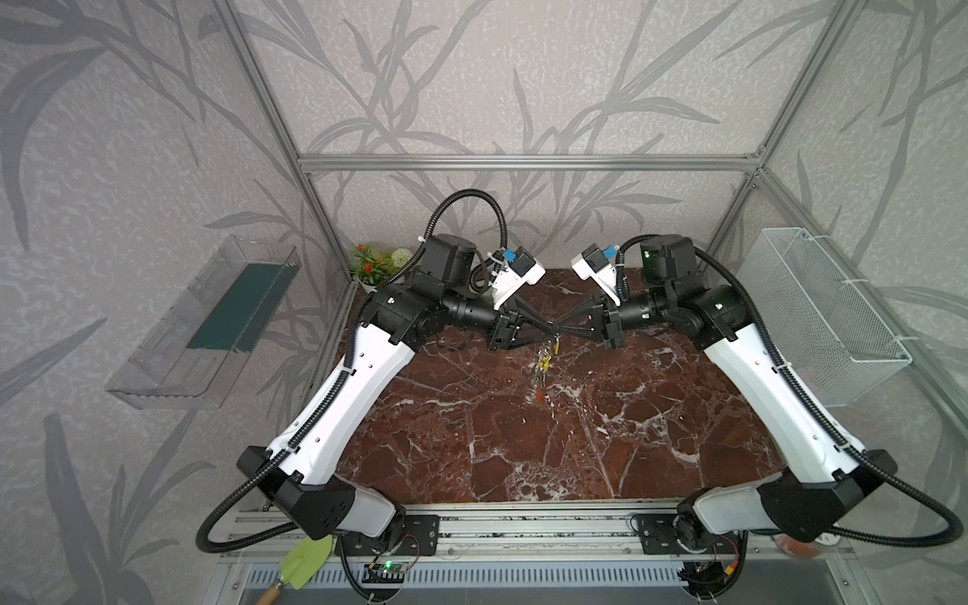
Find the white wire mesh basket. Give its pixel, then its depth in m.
(832, 338), 0.630 m
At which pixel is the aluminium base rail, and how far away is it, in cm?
(553, 542), 74.4 cm
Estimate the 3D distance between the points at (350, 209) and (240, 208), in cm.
32.5
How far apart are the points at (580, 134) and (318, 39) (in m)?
0.61
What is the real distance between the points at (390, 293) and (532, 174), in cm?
67.4
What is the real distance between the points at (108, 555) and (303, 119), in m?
0.88
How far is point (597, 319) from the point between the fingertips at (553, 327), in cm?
7.0
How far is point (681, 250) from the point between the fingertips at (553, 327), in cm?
21.5
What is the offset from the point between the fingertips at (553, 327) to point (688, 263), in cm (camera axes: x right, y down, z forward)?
17.5, -9.4, -8.4
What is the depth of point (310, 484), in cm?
39.9
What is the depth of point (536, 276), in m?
0.53
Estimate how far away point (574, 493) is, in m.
0.81
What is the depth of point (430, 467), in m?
0.84
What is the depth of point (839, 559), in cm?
72.3
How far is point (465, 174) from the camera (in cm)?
100.8
